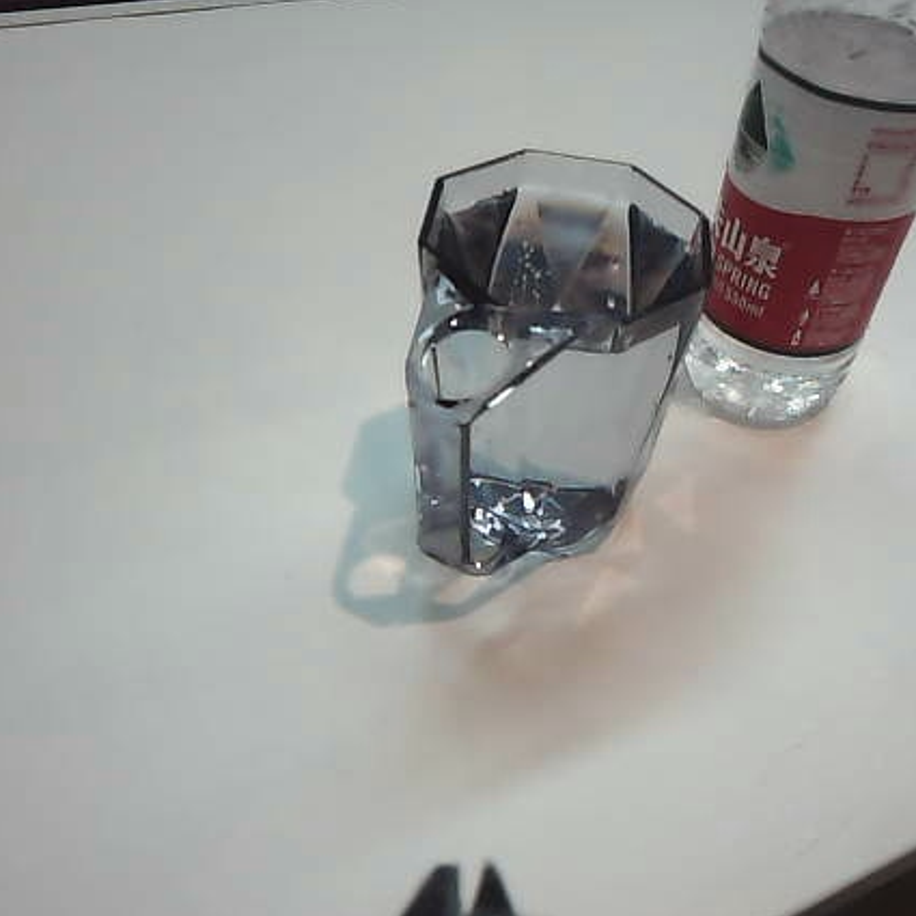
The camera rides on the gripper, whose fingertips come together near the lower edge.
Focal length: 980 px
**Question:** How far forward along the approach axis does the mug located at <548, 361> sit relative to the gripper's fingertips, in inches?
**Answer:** 6.7 in

